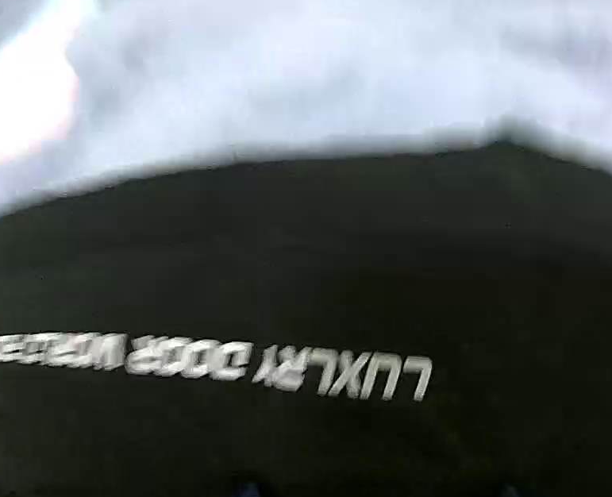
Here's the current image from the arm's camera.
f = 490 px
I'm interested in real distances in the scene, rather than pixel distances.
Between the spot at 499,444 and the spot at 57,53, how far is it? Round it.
18 inches

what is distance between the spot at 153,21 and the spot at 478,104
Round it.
11 inches

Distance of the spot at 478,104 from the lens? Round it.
9 inches

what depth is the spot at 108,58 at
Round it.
14 inches

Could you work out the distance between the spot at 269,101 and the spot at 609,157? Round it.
7 inches

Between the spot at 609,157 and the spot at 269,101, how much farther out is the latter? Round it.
3 inches

